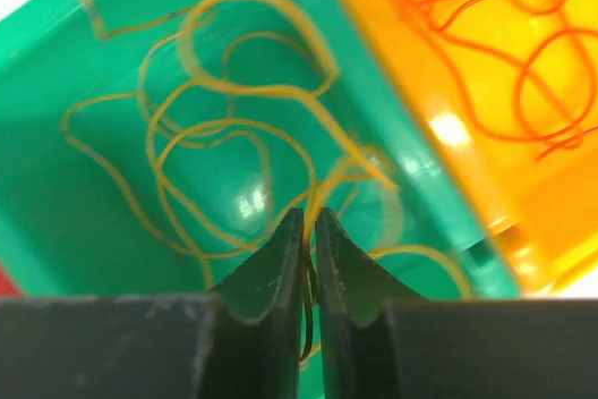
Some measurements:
Where in the image can you see an orange bin? <538, 33>
Find a green bin and give the pixel. <28, 169>
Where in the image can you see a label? Not in frame.
